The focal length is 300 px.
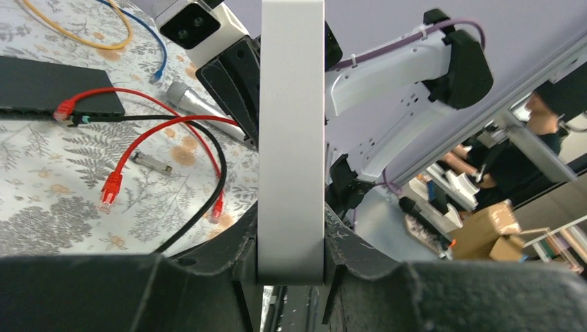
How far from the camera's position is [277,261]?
105 mm

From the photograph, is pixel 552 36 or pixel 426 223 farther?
pixel 426 223

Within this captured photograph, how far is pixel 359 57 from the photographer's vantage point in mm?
391

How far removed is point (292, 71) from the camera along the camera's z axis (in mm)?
111

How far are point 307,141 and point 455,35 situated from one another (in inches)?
14.23

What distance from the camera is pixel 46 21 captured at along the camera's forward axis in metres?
0.524

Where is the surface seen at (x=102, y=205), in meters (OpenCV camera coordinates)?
(-0.253, 0.047, 0.387)

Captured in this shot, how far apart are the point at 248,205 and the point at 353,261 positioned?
0.489m

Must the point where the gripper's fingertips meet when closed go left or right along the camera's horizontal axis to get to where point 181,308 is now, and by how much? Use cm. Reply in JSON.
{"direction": "left", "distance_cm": 1.6}

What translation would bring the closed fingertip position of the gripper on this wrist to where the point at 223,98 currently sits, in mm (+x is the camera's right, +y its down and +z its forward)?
(-61, -81, 114)

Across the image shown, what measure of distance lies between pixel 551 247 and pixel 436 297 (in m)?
4.729

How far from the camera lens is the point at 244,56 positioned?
0.255 m

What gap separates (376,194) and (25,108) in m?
0.822

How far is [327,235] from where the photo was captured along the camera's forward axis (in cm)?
10.7

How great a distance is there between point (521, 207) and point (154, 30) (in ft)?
16.649

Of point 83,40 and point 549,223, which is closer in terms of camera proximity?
point 83,40

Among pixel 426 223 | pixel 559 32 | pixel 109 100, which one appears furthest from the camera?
pixel 426 223

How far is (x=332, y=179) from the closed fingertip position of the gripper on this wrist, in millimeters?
473

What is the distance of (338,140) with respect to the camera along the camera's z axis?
93.2 cm

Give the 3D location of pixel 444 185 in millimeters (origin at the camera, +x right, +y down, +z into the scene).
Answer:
(659, 73, 1310)

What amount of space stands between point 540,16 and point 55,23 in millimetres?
1015

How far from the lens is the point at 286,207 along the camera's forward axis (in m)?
0.107

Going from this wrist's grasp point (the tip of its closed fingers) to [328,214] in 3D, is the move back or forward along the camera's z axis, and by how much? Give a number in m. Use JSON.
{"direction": "back", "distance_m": 0.025}

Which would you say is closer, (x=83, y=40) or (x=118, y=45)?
(x=83, y=40)

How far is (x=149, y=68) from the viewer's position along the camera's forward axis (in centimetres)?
63.0

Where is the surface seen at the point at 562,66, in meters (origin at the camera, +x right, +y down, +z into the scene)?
(0.645, -0.247, 0.711)

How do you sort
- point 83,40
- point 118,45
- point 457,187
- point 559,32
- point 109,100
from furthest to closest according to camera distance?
point 457,187, point 559,32, point 118,45, point 83,40, point 109,100
